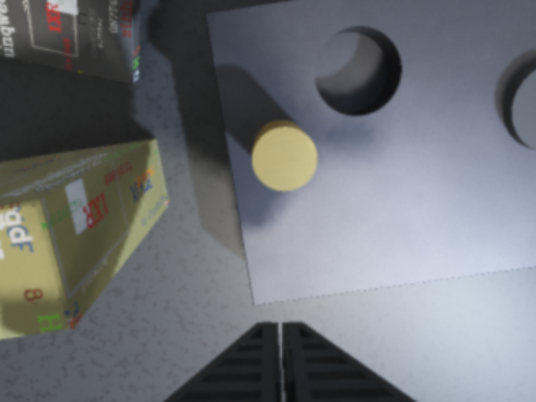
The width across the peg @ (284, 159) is 23 mm.
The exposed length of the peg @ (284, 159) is 28 mm.
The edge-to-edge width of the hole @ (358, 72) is 35 mm.
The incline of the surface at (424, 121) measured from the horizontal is 0°.
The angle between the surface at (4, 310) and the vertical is 90°.
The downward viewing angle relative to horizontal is 74°.
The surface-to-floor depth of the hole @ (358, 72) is 20 mm.
